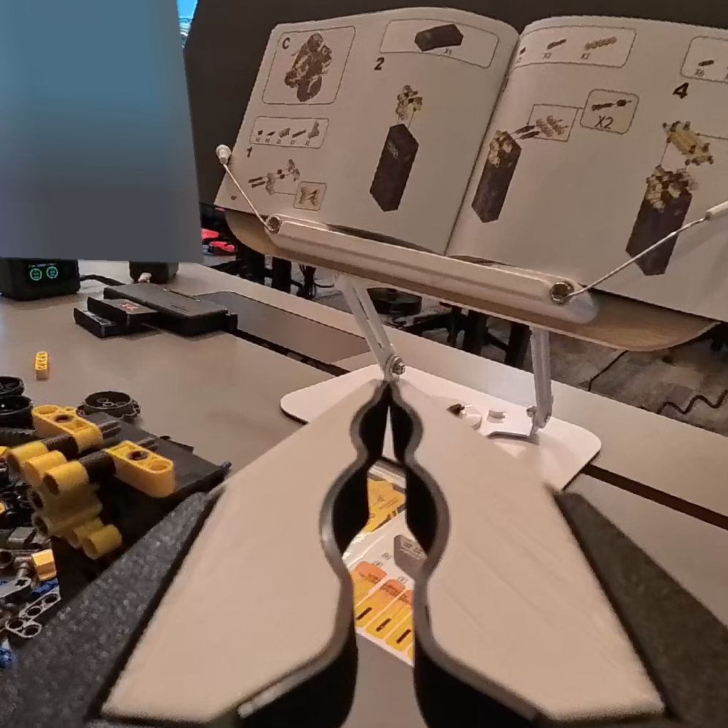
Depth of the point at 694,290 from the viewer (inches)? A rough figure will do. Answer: 11 in from the camera.
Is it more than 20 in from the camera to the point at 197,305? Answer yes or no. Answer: Yes.
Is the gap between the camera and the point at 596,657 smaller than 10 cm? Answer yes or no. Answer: Yes.
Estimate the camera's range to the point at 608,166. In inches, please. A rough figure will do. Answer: Its depth is about 12 in.
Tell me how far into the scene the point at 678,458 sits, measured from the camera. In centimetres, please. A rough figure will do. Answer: 45 cm, roughly.
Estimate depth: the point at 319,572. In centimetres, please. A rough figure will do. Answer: The depth is 8 cm.
